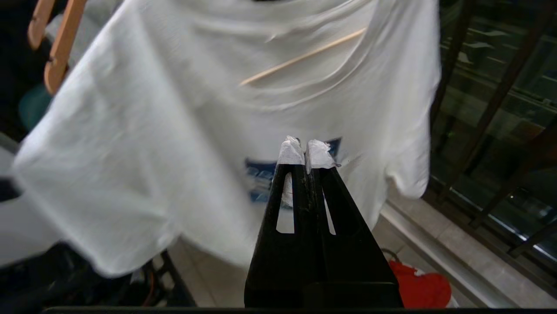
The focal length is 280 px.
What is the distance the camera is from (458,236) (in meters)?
0.959

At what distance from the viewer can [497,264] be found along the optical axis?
0.875m

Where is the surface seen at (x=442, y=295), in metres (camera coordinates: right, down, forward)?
(0.459, 0.388, 0.782)

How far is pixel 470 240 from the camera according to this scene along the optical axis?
3.089 ft

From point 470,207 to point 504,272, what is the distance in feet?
0.687

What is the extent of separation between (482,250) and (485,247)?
15mm

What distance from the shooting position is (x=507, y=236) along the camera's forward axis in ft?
2.818

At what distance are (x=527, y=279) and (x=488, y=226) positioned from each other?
16.8 centimetres

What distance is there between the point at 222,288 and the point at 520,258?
1.117 m

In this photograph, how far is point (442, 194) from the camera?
0.990 meters

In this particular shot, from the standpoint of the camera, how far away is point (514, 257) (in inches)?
33.24

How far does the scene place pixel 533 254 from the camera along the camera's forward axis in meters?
0.815

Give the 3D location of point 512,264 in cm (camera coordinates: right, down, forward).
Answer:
(71.8, 33.1, 85.5)

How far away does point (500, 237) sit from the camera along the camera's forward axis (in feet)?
2.881

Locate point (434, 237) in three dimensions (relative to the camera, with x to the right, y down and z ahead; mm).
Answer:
(544, 281, 979)

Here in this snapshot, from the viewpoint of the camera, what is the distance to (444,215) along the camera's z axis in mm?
1004

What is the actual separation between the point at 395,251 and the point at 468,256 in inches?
12.77
